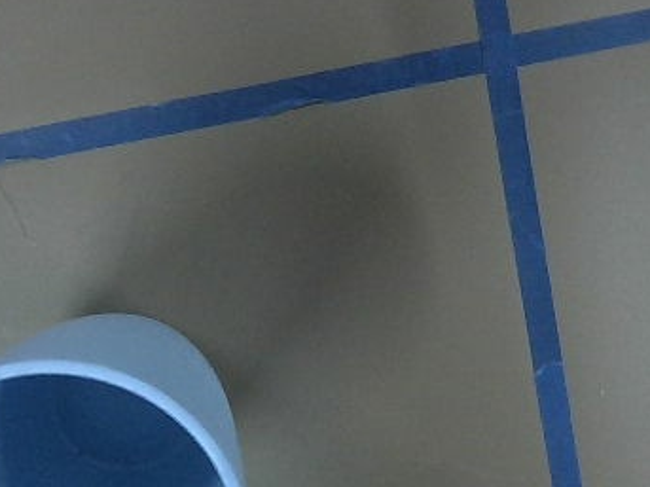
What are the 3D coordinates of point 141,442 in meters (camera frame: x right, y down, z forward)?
(-0.058, 0.062, 0.272)

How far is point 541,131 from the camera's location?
0.900 feet

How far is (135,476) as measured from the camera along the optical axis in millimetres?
269

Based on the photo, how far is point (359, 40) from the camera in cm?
26.6

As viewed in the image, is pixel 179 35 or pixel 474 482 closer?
pixel 179 35

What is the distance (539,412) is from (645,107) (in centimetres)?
10.2

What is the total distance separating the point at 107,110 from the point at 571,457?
184mm

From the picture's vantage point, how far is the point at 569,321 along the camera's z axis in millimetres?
282

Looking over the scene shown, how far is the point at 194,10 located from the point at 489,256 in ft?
0.384

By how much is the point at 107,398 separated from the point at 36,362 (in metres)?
0.107

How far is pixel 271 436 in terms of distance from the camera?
27.8 cm

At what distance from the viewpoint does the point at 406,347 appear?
279mm

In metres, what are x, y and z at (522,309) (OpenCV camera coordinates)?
(0.063, 0.021, 0.280)

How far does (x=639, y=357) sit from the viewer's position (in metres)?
0.286

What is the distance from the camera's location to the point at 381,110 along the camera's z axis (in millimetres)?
269

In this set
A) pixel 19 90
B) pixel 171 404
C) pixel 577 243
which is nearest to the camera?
pixel 171 404

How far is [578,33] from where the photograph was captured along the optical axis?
0.271 metres

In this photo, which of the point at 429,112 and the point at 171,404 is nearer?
the point at 171,404

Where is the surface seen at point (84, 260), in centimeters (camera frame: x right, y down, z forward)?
(-7.3, 0.5, 26.7)

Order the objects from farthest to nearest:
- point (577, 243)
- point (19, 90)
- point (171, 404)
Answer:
point (577, 243) > point (19, 90) > point (171, 404)

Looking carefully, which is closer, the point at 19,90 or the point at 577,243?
the point at 19,90

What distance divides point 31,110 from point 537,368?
0.176 m

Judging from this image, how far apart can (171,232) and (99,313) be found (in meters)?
0.034
